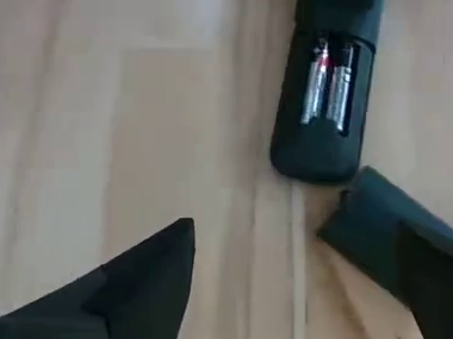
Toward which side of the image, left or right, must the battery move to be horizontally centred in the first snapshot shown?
Left

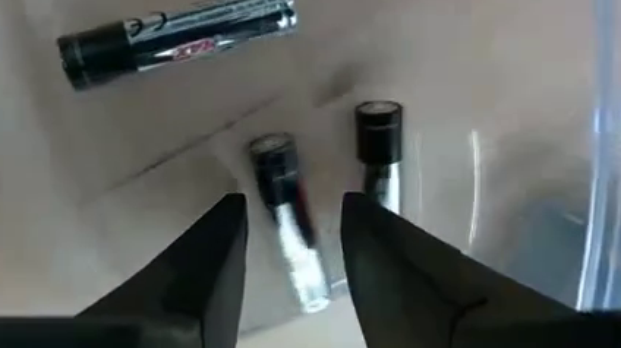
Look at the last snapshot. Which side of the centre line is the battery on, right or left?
Left

